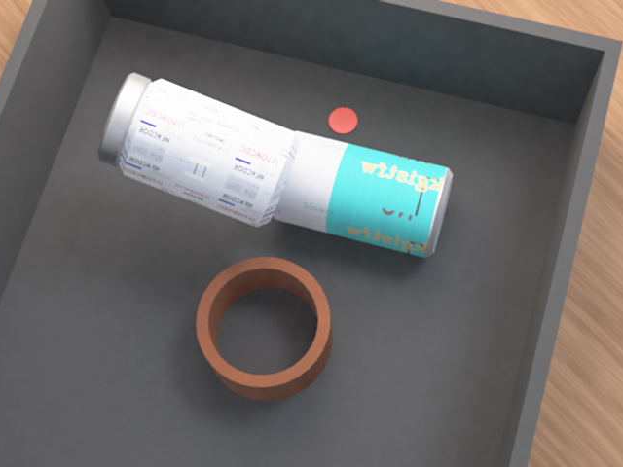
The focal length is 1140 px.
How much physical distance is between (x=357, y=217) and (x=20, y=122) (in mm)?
247

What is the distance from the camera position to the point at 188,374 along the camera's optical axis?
820mm

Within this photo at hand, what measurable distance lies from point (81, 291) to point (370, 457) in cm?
24.6

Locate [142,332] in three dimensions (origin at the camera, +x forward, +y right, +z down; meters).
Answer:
(0.832, -0.124, 0.072)

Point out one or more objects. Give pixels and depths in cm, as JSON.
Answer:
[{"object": "jar", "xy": [199, 149], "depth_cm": 72.7}, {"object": "coin", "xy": [343, 121], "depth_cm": 87.8}, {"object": "can", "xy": [365, 195], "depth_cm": 79.0}]

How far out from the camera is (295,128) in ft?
2.886

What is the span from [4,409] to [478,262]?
36.0 centimetres

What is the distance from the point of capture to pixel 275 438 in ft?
2.628

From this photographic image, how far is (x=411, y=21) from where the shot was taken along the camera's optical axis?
31.29 inches

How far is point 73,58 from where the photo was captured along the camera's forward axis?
34.11 inches

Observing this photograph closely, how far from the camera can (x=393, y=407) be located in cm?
80.4

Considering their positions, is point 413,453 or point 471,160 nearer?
point 413,453

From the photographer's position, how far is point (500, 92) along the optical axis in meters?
0.855

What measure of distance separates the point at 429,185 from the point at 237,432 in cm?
22.1

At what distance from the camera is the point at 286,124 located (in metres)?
0.881

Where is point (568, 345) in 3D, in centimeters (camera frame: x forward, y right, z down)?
(81.5, 18.4, 8.1)
